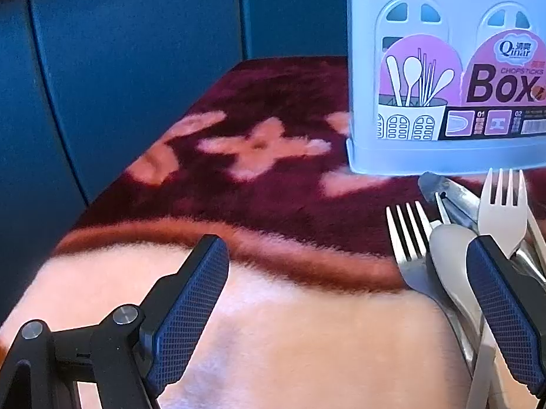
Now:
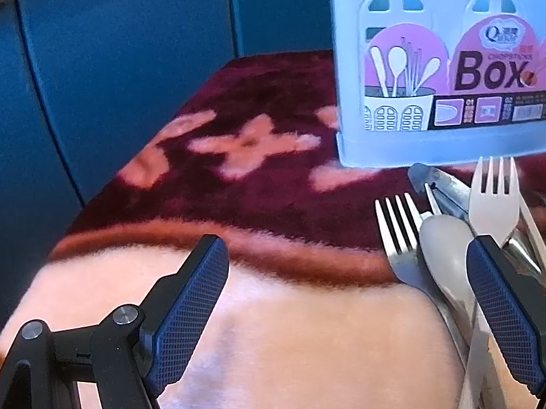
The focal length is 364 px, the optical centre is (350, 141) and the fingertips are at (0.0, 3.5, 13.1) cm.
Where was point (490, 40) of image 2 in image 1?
[504, 54]
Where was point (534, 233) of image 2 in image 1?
[541, 244]
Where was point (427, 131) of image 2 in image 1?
[438, 141]
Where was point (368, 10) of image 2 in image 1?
[386, 19]
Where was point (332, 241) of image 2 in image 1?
[343, 246]
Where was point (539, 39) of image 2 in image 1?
out of view
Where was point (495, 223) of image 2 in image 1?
[503, 234]
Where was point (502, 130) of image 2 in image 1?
[511, 143]
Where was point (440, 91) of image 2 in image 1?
[452, 102]
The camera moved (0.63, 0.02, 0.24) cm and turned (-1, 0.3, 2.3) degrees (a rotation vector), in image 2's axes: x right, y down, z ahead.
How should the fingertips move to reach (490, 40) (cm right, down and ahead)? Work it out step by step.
Match in image 1: (504, 54)
Lens distortion: too large to triangulate
Estimated depth ≈ 19.9 cm
Right of the camera ≈ 8.4 cm
Down from the camera ≈ -6.0 cm
Offset = (right, down, depth) - fingertips = (8.4, -6.0, 19.9) - (0.0, 3.5, 13.1) = (8.4, -9.5, 6.8) cm
Is that point where the fingertips would close? no
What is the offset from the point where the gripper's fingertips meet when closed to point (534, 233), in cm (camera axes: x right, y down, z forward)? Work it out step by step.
Match in image 1: (541, 244)
Lens distortion: too large to triangulate
Estimated depth ≈ 14.9 cm
Right of the camera ≈ 8.5 cm
Down from the camera ≈ 4.2 cm
Offset = (right, down, depth) - fingertips = (8.5, 4.2, 14.9) - (0.0, 3.5, 13.1) = (8.5, 0.7, 1.8) cm
Is that point where the fingertips would close? no
